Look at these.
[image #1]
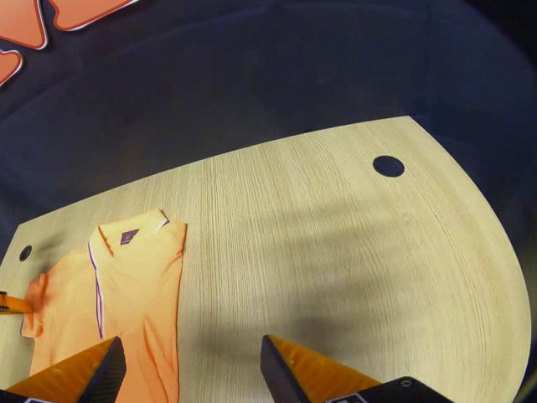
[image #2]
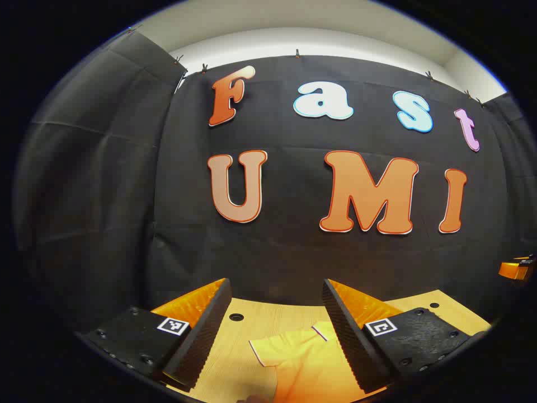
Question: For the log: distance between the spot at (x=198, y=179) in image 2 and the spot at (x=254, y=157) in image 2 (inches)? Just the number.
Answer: 11.2

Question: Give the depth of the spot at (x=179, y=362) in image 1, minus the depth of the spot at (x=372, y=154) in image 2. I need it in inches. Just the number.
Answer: -11.3

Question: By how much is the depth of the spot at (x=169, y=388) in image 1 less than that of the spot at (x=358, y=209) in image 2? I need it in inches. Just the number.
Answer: 13.2

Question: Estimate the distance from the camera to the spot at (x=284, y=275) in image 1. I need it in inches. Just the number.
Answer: 12.2

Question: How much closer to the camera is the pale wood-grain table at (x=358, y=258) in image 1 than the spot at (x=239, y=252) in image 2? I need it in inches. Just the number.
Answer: 16.8

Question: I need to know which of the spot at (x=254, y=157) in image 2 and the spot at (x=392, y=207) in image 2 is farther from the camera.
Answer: spot at (x=254, y=157) in image 2

